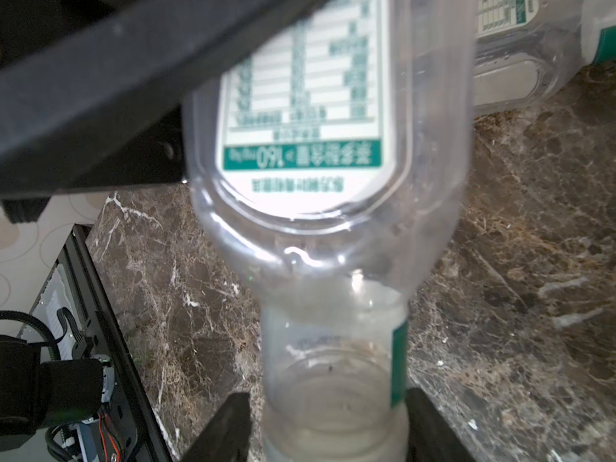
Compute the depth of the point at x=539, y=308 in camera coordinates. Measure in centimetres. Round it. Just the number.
17
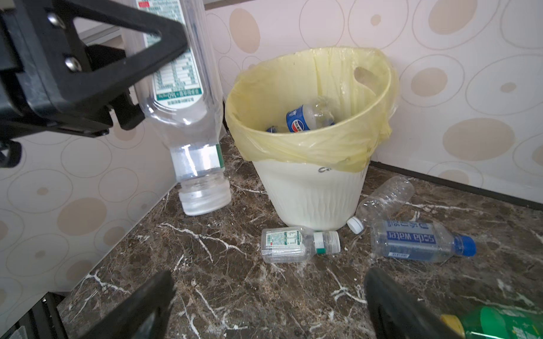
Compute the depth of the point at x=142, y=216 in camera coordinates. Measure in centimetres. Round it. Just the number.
68
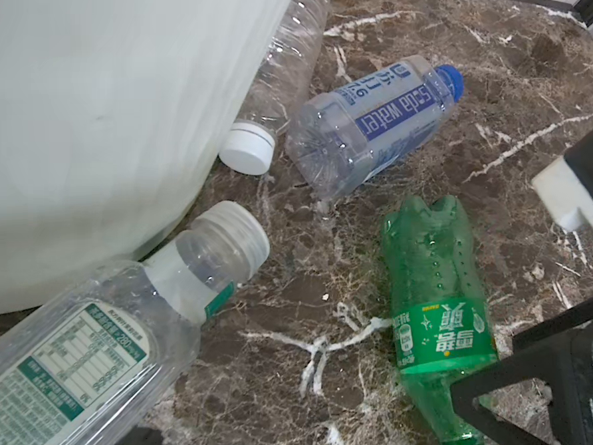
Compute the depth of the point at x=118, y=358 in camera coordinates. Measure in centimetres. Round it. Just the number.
19
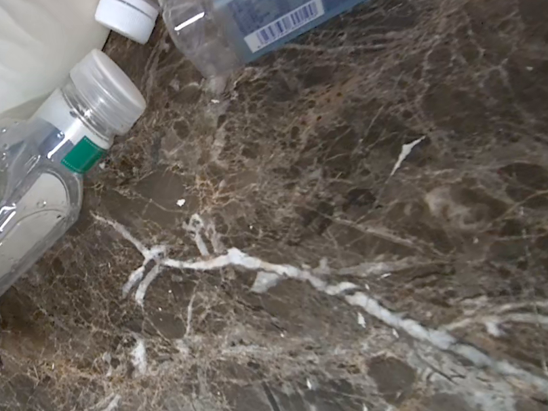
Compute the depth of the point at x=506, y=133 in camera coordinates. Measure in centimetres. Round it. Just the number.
21
